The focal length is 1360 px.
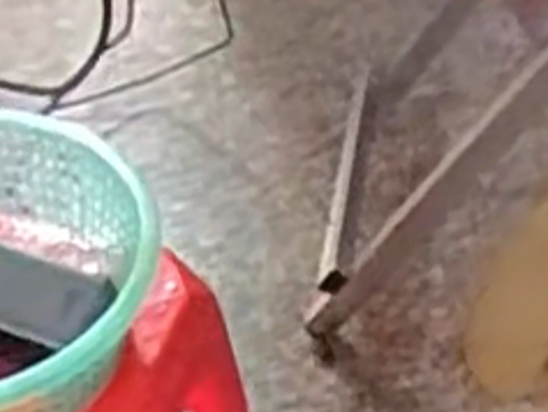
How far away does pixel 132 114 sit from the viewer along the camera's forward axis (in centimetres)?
157.3

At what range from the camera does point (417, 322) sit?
4.041 feet

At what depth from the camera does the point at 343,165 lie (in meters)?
1.416

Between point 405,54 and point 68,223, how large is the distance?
25.92 inches

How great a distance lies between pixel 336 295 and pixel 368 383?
8.8cm

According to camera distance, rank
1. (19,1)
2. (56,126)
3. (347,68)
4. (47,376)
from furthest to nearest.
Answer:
(19,1) > (347,68) > (56,126) > (47,376)

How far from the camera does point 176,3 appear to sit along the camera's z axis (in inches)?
67.25

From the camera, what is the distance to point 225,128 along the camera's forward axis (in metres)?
1.549

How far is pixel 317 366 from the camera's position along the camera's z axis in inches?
47.73

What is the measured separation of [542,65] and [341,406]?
0.346 m

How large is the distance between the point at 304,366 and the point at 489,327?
17.6 centimetres

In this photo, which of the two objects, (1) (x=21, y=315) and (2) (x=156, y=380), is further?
(2) (x=156, y=380)

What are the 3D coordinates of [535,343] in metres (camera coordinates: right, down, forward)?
(0.239, 0.126, 1.237)

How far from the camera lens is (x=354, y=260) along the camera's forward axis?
46.44 inches

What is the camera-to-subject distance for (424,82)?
1494mm

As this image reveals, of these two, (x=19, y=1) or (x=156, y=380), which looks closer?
(x=156, y=380)

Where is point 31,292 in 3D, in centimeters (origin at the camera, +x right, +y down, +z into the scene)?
(-14.2, 5.1, 79.6)

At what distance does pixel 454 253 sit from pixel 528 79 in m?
0.222

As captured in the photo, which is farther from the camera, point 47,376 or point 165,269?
point 165,269

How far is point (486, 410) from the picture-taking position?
117.1 cm

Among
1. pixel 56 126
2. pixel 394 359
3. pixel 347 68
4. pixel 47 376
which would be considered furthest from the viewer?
pixel 347 68

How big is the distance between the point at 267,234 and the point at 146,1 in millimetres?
429

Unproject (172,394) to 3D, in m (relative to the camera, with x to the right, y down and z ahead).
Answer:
(-0.068, 0.126, 0.907)
